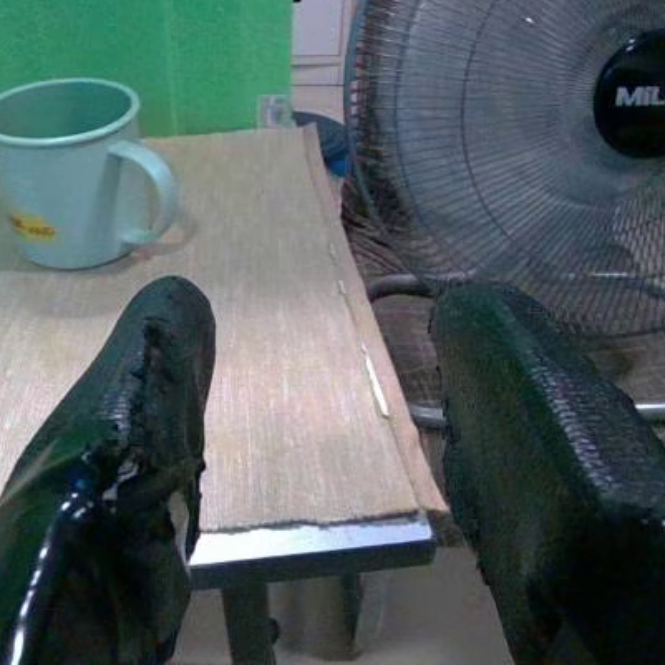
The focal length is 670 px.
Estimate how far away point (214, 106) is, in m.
0.483
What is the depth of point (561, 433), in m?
0.062
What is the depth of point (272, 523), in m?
0.232
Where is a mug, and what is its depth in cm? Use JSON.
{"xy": [75, 171], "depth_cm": 32.1}
